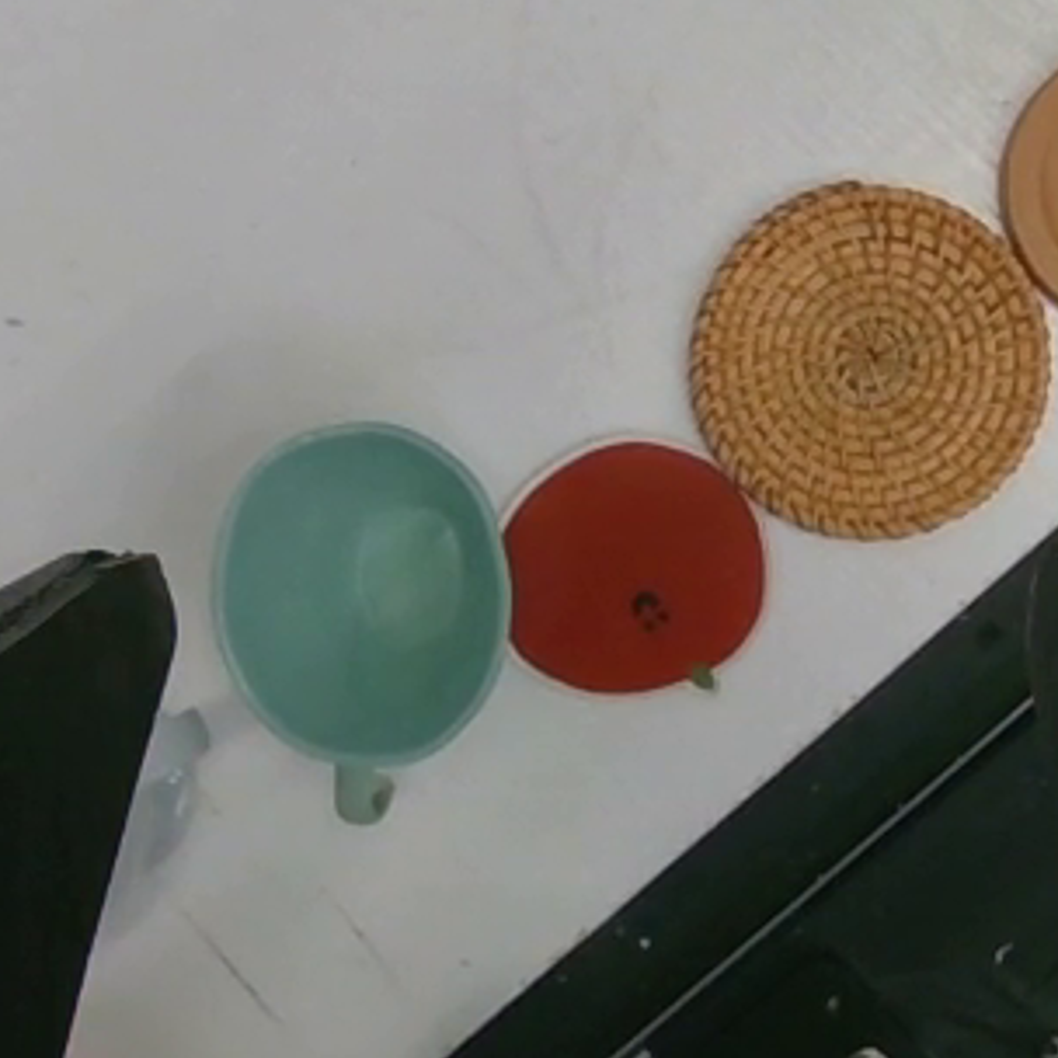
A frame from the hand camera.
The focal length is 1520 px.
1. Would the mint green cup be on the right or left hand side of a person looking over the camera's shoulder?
left
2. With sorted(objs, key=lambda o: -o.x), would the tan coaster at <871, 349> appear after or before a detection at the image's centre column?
before
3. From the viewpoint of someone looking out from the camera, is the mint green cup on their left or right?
left
